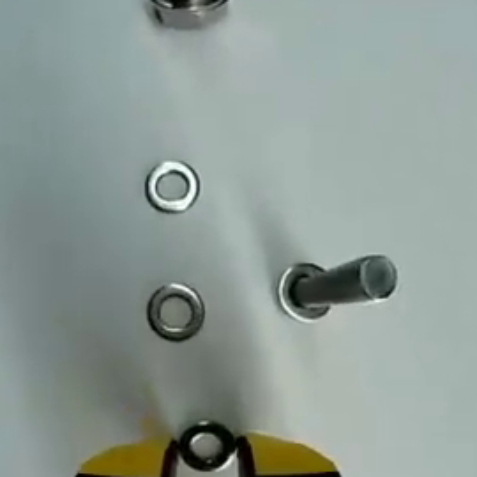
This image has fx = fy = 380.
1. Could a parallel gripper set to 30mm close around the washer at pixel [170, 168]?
Yep.
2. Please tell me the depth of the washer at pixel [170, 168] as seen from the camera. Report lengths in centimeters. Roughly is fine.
13
